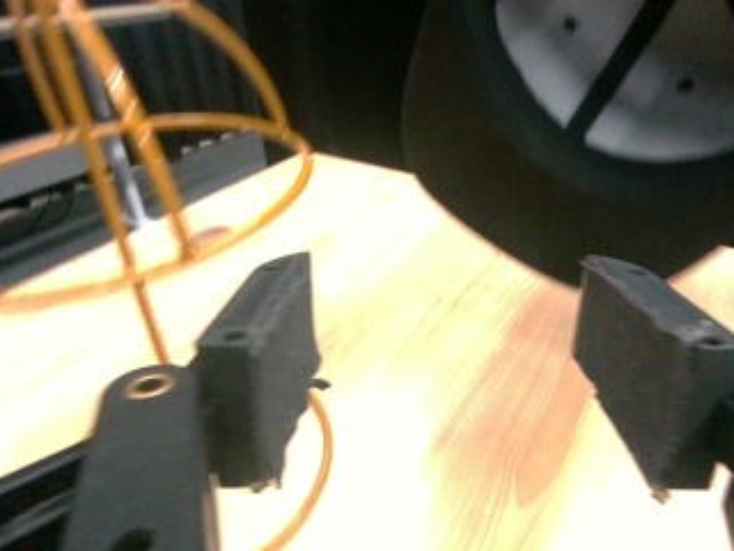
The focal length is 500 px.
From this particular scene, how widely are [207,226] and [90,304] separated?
154 mm

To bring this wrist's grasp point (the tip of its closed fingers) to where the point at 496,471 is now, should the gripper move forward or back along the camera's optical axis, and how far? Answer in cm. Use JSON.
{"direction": "forward", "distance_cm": 17.5}

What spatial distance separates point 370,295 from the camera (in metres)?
0.44

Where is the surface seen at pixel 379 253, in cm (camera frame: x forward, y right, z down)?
(50.1, 1.4, -2.2)

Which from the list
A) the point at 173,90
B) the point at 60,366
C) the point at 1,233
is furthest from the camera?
the point at 173,90

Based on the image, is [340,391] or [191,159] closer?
[340,391]

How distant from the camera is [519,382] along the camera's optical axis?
0.35 m

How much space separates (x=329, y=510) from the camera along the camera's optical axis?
27.7 cm

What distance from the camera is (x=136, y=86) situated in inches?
82.52

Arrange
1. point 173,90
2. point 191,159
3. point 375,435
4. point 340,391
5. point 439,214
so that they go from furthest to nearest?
point 191,159 > point 173,90 > point 439,214 > point 340,391 > point 375,435

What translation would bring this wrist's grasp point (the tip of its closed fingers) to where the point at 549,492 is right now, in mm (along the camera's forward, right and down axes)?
(162, 86, 115)

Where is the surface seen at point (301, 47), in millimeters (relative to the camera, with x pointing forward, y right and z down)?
(1457, -187, -662)

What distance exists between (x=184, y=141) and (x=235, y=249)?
215.6 centimetres

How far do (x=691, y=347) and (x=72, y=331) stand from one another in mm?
459

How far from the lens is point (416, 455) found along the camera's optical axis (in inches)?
11.90

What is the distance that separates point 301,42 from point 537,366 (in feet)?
4.44

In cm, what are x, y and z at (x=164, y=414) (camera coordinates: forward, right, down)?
(6.4, -2.5, 1.7)

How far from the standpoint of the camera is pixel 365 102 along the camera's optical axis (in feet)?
4.79

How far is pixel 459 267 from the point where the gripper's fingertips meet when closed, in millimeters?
366

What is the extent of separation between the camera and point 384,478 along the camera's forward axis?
0.29 metres

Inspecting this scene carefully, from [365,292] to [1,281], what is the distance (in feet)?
5.40

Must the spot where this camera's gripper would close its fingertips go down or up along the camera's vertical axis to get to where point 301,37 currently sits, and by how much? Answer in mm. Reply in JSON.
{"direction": "up", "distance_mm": 688}

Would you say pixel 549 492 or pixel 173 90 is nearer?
pixel 549 492

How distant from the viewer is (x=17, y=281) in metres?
1.63

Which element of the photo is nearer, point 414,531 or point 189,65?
point 414,531

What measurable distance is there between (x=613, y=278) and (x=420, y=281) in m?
0.37

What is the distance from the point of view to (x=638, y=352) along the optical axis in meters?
0.08
